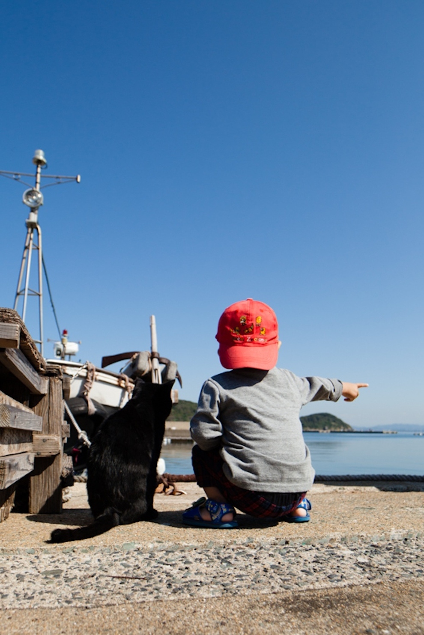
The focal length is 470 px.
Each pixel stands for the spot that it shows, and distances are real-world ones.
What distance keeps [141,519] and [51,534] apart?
669 mm

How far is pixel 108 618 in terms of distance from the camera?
1.34 meters

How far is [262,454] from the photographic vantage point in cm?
250

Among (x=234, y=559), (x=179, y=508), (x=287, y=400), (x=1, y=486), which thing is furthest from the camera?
(x=179, y=508)

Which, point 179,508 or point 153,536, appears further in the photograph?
point 179,508

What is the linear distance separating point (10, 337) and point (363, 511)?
2.53 meters

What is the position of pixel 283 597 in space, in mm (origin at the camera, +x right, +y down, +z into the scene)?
(227, 886, 1495)

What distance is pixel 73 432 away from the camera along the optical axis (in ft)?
27.9

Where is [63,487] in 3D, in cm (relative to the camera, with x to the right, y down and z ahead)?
(-110, 126, 351)

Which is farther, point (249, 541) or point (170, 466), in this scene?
point (170, 466)

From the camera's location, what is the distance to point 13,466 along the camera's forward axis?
251 cm

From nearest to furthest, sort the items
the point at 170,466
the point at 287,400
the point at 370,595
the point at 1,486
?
the point at 370,595
the point at 1,486
the point at 287,400
the point at 170,466

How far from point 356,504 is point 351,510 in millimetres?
353

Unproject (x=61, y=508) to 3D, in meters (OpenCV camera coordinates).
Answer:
(-1.07, 1.36, 3.35)

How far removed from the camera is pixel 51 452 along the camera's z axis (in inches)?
130

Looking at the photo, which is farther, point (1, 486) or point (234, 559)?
point (1, 486)

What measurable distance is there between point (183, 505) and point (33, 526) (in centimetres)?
131

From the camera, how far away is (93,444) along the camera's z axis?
2.79 meters

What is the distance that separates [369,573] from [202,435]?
3.50 ft

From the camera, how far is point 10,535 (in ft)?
8.00

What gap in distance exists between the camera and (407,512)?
315 cm

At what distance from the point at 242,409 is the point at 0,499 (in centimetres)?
162

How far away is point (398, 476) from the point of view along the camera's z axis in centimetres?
547
